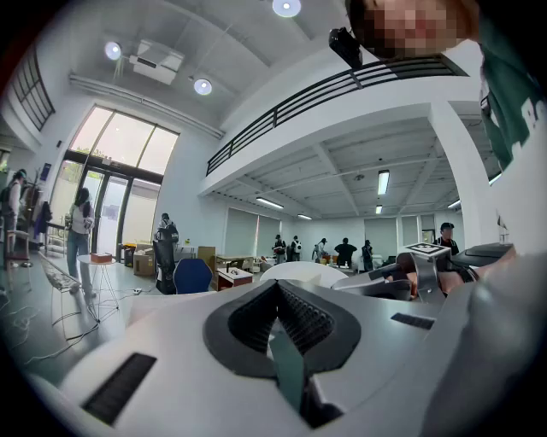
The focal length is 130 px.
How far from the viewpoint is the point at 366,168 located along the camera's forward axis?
6.255ft

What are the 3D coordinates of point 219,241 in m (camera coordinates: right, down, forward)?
(-1.937, 0.839, 4.249)

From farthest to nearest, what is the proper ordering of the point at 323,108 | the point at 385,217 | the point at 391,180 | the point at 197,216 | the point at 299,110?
the point at 385,217
the point at 197,216
the point at 391,180
the point at 299,110
the point at 323,108

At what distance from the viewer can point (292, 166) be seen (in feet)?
8.176

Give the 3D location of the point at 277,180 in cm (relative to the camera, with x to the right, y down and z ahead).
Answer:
(6.0, -94.8, 318.4)

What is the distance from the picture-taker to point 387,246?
4512 millimetres

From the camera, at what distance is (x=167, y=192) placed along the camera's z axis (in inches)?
122.09

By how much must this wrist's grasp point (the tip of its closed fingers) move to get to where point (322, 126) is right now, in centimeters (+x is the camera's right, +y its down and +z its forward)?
(53.8, -110.2, 114.2)

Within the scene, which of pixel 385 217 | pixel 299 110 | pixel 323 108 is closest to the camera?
pixel 323 108

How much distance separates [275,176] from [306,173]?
71.7 cm

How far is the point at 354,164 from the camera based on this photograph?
7.080 feet

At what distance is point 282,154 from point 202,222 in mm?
3373

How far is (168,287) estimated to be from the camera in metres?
1.177

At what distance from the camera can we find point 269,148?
1785 mm

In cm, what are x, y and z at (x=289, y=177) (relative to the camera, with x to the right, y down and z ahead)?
(34.1, -95.5, 298.7)

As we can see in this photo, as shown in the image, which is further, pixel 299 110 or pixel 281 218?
pixel 281 218

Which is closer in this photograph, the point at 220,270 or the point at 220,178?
the point at 220,270

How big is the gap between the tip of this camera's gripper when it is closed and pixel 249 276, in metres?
2.272

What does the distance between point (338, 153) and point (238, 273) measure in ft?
9.073

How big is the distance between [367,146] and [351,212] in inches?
165.69

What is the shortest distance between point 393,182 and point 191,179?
18.694 ft

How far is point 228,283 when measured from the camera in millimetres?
2229

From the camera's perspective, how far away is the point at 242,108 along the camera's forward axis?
118.99 inches

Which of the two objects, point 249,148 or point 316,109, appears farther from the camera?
point 249,148

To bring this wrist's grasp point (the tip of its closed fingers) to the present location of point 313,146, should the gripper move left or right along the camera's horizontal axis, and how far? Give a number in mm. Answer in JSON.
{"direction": "right", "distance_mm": 510}

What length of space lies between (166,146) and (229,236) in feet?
12.607

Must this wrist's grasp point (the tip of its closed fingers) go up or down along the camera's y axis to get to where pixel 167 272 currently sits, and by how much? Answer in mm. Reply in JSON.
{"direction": "down", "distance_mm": 624}
